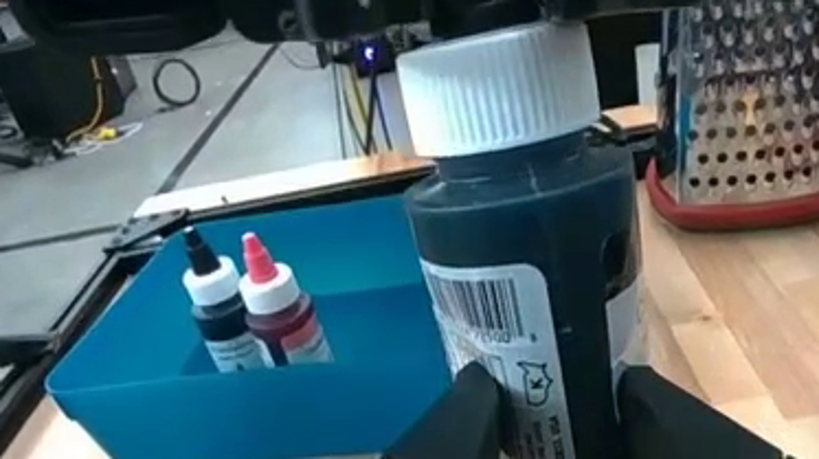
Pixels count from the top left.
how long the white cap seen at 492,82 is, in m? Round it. ~0.03 meters
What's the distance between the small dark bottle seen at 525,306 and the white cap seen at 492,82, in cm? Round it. ~3 centimeters
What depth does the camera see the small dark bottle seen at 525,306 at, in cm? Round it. ~10 centimeters
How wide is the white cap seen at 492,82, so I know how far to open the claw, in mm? ~15 millimeters
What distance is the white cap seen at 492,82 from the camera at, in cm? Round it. ~9 centimeters
